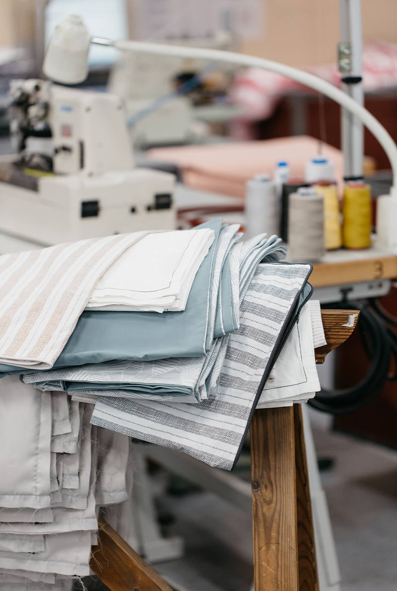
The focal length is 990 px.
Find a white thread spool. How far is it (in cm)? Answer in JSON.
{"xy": [306, 226], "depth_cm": 208.6}
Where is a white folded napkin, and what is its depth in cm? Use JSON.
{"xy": [154, 273], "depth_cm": 159.6}
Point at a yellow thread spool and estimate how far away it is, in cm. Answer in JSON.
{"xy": [357, 215], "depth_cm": 221.9}
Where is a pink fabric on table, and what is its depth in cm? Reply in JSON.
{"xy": [244, 162], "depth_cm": 346.6}
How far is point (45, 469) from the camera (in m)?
1.613
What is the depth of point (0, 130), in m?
4.601
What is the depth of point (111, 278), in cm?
161.3
